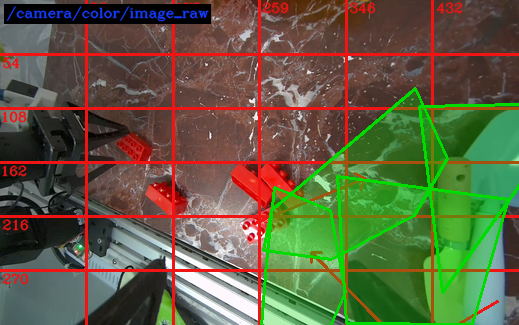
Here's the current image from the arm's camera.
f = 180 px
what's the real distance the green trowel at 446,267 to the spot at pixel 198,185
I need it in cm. About 33.3 centimeters.
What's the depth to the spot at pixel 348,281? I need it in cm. About 9.2 centimeters.
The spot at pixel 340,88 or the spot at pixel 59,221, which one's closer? The spot at pixel 340,88.
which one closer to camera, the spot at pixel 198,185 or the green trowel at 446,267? The green trowel at 446,267.
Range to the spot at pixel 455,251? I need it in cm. About 19.4 centimeters.
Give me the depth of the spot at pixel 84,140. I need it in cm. About 22.8 centimeters.
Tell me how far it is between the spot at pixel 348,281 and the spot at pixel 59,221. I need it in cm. About 50.6 centimeters.
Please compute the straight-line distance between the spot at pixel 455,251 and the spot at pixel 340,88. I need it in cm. About 21.2 centimeters.
